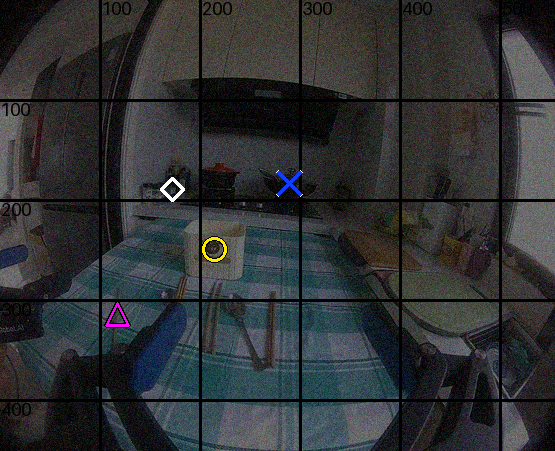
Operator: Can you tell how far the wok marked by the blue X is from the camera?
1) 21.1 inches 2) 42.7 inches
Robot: 2
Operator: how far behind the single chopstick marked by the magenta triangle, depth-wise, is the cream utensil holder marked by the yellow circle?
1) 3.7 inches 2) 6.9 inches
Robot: 2
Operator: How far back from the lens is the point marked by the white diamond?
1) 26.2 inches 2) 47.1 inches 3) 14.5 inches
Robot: 2
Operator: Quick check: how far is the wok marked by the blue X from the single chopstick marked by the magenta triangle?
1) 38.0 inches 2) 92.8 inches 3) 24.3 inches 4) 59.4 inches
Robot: 1
